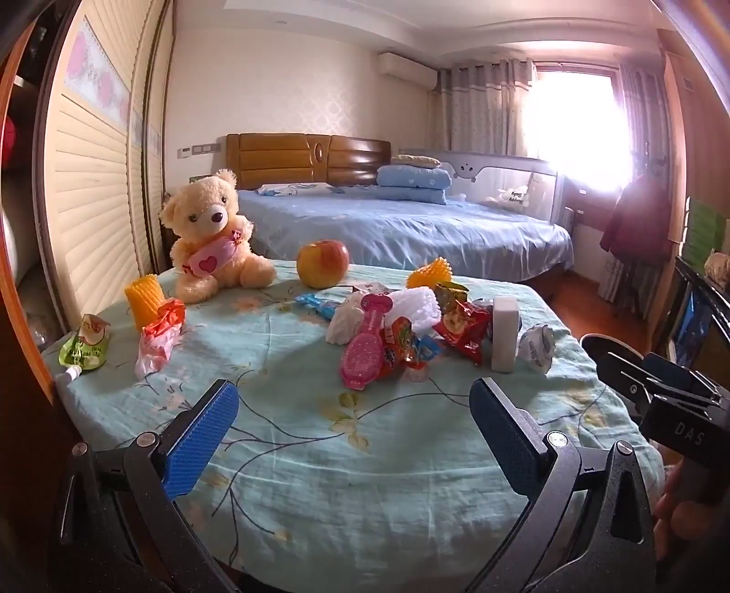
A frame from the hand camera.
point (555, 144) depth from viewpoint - 1904 mm.
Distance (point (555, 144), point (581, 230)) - 883 mm.
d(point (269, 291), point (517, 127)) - 3006 mm.
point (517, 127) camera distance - 2103 mm.
